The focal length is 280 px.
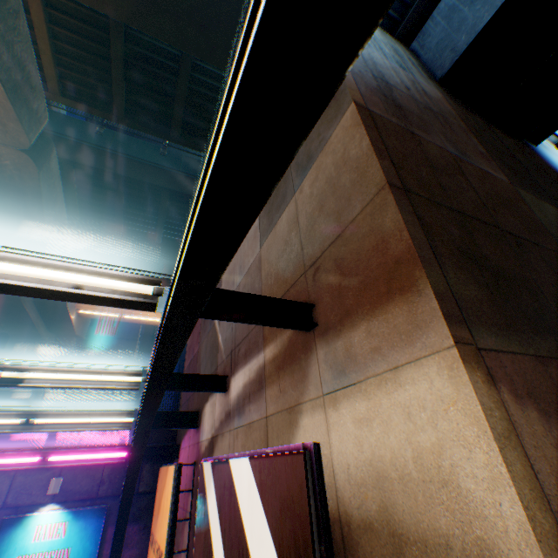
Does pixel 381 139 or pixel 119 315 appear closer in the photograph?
pixel 381 139

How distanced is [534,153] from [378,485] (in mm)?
9880

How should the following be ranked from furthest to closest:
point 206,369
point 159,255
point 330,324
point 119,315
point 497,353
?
point 119,315 > point 159,255 > point 206,369 > point 330,324 > point 497,353

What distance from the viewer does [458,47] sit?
6527mm

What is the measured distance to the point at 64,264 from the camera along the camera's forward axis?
92.1 inches

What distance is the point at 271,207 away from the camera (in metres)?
5.39

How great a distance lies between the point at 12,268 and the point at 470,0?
1005 cm

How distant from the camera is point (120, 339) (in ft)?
101

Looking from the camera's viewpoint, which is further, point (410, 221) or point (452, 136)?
point (452, 136)

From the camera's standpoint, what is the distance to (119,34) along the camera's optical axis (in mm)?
7359

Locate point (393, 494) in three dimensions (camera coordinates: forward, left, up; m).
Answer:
(1.91, -0.78, -1.47)

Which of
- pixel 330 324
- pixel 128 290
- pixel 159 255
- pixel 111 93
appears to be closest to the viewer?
pixel 128 290

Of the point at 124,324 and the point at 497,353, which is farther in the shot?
the point at 124,324

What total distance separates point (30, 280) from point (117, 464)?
1052 centimetres

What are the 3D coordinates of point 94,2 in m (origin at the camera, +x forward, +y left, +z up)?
(5.91, 3.91, 5.86)

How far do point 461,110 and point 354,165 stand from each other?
17.4 feet

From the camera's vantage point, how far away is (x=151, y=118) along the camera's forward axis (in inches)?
383

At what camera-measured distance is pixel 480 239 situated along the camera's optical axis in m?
2.79

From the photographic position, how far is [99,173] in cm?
1095

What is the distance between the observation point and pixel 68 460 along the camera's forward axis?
8.59 m

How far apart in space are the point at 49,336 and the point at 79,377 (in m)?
16.6

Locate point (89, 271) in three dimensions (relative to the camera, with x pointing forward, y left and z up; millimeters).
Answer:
(2430, 1651, 65)

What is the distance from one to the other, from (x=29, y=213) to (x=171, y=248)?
561 cm
